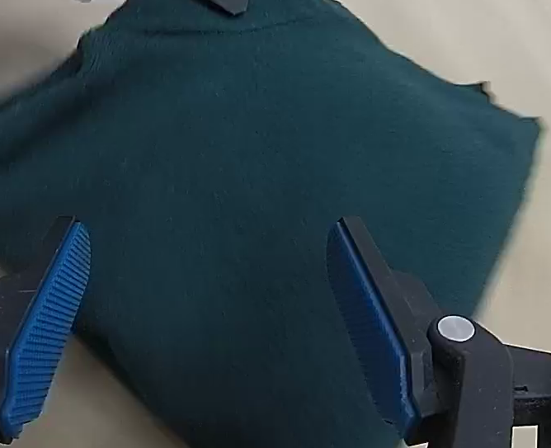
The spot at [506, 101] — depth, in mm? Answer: 432 millimeters
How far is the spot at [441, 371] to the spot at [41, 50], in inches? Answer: 12.7 inches
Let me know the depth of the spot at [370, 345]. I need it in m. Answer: 0.096 meters
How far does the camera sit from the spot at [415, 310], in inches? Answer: 3.7 inches
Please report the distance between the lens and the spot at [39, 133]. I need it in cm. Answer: 21.4 centimeters
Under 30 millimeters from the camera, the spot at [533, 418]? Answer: no
